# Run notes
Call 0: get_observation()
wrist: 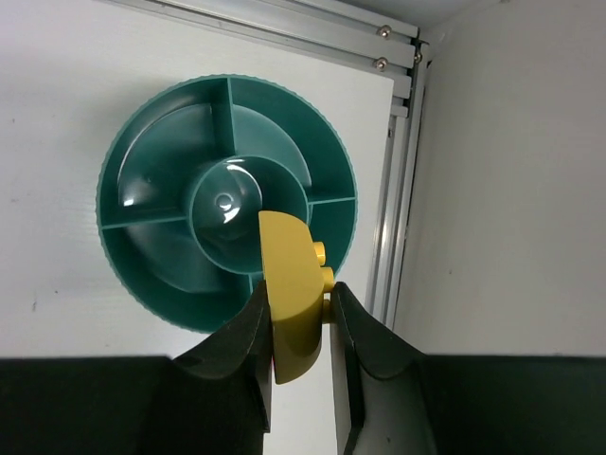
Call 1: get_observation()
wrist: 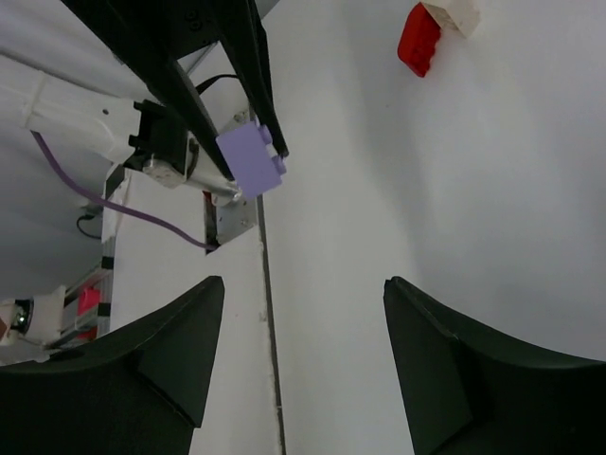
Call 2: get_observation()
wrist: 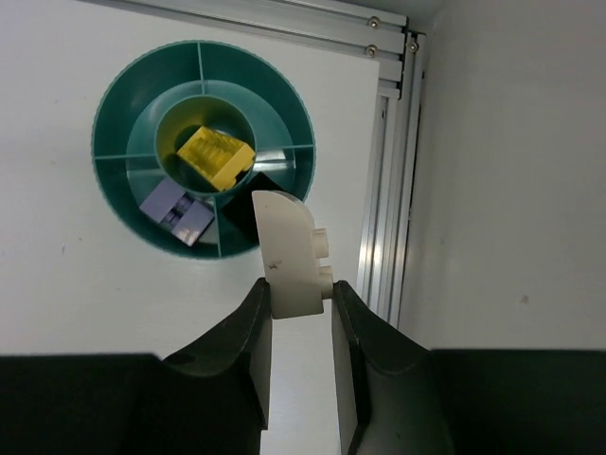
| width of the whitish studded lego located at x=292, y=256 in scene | 2.4 cm |
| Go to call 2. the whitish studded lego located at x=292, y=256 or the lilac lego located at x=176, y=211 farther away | the lilac lego |
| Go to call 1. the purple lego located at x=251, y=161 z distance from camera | 17.5 cm |
